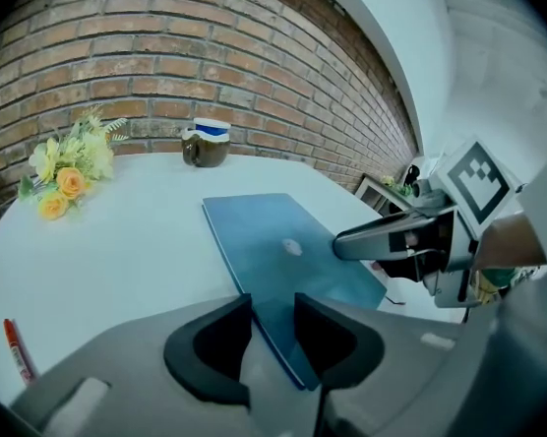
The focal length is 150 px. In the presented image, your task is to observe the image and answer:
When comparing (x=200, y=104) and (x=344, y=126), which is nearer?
(x=200, y=104)

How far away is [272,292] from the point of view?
112 millimetres

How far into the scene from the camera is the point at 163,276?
0.10 m

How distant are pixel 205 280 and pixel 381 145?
1490 millimetres

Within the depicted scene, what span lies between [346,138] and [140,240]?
38.82 inches

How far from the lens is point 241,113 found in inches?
16.86

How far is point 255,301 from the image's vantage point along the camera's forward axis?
4.15 inches

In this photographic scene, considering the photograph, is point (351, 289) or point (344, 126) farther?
point (344, 126)

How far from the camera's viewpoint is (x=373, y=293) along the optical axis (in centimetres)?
12.6

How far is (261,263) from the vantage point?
12.6 cm

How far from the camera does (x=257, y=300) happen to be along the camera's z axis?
106 mm

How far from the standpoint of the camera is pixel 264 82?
15.32 inches

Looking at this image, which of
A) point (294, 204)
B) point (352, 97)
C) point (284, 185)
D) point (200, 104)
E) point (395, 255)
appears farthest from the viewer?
point (352, 97)

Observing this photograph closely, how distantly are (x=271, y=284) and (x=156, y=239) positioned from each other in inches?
4.65

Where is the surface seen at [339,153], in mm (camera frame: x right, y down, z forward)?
(400, -397, 815)

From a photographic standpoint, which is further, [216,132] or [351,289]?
[216,132]

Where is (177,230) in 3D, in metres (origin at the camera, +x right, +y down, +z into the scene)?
(-0.101, 0.013, 0.142)

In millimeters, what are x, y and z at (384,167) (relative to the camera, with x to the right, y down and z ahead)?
(1184, -549, 1336)

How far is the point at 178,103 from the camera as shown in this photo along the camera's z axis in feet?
1.03

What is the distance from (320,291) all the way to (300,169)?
41.5cm

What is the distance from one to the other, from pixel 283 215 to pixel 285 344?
5.17 inches

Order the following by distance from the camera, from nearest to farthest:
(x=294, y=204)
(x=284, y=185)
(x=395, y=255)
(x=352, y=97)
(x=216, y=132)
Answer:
(x=395, y=255) < (x=294, y=204) < (x=216, y=132) < (x=284, y=185) < (x=352, y=97)

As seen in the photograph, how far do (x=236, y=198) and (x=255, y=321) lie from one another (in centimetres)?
13.1
